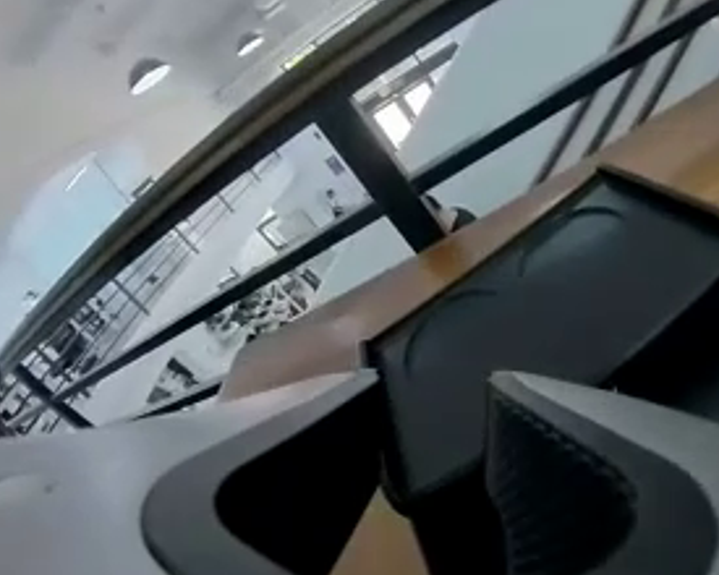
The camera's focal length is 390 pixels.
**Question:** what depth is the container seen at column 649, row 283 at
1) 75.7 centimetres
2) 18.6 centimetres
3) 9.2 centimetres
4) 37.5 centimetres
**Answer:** 2

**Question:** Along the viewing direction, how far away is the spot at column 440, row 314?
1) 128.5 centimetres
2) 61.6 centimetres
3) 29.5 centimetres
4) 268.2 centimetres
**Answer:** 3

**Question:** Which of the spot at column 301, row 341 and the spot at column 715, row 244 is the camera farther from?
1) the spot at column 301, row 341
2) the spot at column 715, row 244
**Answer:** 1

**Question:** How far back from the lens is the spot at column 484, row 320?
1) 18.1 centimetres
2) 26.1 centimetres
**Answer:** 2

